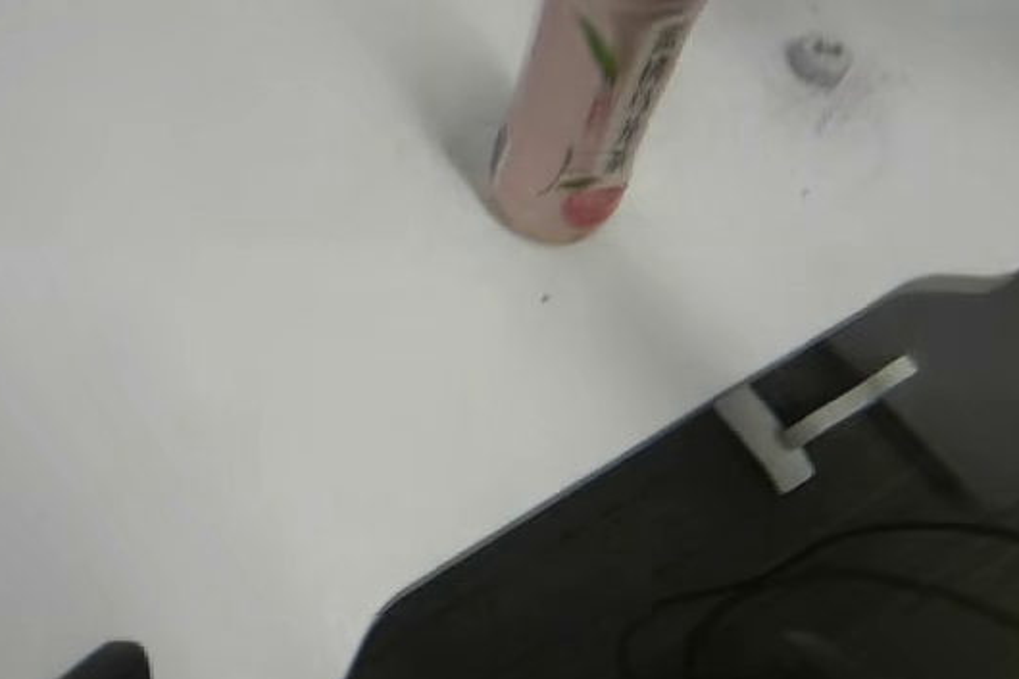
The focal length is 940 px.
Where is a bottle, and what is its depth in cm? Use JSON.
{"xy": [591, 116], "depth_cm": 37.9}
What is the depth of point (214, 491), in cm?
38.2
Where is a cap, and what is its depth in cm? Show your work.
Position in the image: (816, 58)
Endpoints: (789, 44), (844, 72)
Size in pixels = sqrt((844 - 789)**2 + (72 - 44)**2) = 62 px
Physical size ~ 3.4 cm
Distance = focal length * physical size / size in pixels = 940 * 3.4 / 62 = 51.5 cm
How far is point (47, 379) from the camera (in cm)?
39.7
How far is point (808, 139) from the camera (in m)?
0.505
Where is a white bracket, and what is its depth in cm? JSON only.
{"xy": [773, 447], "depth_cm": 141.5}
